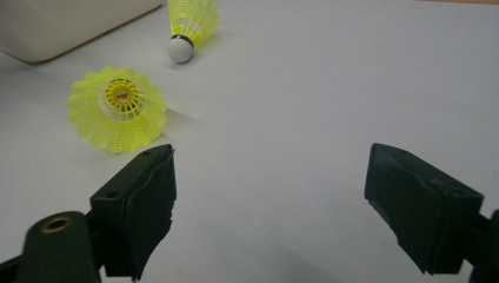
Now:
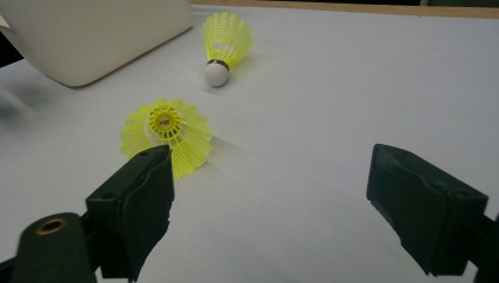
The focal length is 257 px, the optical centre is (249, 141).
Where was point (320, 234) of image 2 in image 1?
[266, 197]
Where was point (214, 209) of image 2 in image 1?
hidden
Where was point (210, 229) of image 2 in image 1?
hidden
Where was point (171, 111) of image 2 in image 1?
[128, 83]
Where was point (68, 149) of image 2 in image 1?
[22, 124]
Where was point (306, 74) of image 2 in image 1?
[270, 52]
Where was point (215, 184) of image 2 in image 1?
hidden
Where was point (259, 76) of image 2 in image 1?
[224, 53]
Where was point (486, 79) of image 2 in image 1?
[436, 57]
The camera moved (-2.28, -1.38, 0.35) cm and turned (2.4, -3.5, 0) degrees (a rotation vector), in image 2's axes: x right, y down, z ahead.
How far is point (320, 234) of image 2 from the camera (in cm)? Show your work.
Match in image 1: (266, 197)
Lens distortion: small
Without the rotation = (266, 197) rotated by (-2.4, 3.5, 0) degrees = (282, 209)
Disparity in x = 282 - 320 = -38 px
Pixels from centre = 282 - 249 = 33 px
Depth = (focal length * move right - pixels from centre * move ahead) / disparity = (257 * (-2.28) - 33 * 0.35) / (-38) = (-585.96 - 11.55) / (-38) = -597.51 / (-38) = 15.7 cm
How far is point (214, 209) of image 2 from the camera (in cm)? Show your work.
Match in image 1: hidden, so can't triangulate
Depth ~ 17.8 cm
